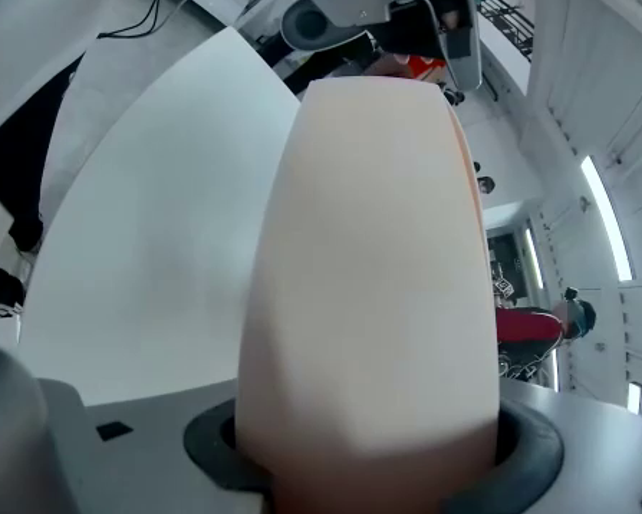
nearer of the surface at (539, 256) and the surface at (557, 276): the surface at (557, 276)
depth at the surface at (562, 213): 6.7 feet
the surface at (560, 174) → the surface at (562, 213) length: 2.1 feet
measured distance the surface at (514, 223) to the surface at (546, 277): 4.7 feet
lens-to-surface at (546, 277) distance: 9.1 feet
